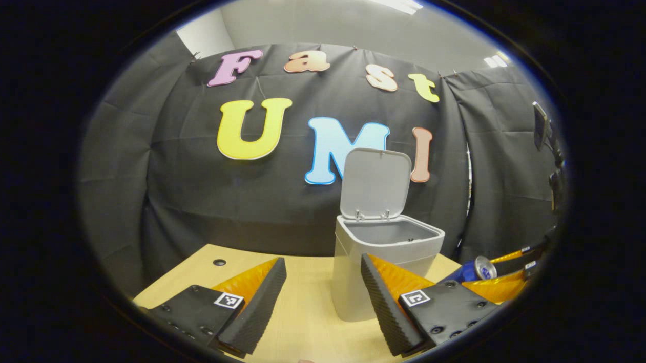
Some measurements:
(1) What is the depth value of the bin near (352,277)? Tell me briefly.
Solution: Looks like 9.9 inches.
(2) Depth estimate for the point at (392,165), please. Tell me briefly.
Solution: Around 17.2 inches.
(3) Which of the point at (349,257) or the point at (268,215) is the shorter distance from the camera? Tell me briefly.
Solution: The point at (349,257).
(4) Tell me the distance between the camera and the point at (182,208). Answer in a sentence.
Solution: The point at (182,208) sits about 23.4 inches away.
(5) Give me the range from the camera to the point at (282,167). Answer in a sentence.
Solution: The depth is 25.5 inches.
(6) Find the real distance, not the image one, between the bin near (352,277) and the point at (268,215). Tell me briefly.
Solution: Somewhere around 19.3 inches.
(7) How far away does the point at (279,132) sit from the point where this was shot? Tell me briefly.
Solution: 25.3 inches.
